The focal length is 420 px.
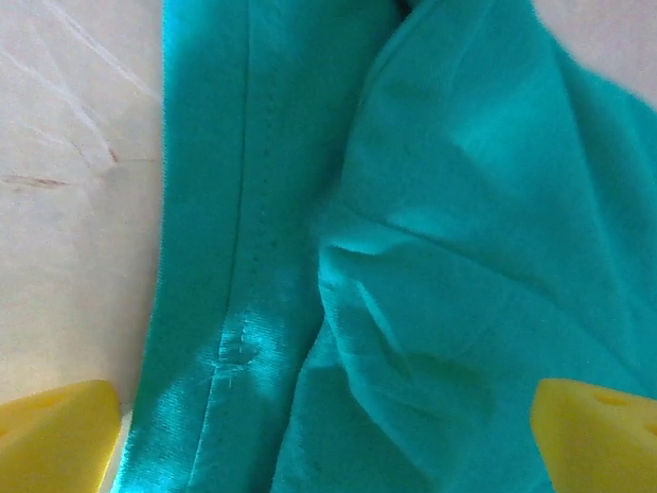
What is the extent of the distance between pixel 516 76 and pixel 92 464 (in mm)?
135

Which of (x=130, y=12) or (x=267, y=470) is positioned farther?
(x=267, y=470)

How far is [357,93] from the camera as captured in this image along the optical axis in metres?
0.10

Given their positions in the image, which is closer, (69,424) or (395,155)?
(69,424)

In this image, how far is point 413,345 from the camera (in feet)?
0.35

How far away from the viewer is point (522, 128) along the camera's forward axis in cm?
11.4

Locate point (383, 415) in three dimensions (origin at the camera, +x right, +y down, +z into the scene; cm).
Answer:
(1.4, 4.4, 10.8)

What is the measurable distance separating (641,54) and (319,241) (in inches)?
4.66

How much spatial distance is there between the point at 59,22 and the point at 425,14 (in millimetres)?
77

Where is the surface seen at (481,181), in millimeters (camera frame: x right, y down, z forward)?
(40, -17, 109)

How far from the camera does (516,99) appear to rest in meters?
0.11

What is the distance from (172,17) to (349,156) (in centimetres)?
4.6

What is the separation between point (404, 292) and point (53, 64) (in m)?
0.09

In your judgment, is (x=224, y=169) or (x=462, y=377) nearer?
(x=224, y=169)

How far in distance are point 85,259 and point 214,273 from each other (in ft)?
0.09

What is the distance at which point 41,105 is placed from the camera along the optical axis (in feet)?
0.25

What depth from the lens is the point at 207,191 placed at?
0.294 feet

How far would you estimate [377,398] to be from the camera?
4.19 inches

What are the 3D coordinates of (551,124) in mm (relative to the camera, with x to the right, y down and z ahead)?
(63, -34, 117)

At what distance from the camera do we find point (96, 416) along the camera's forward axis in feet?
0.28

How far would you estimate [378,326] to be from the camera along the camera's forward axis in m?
0.10
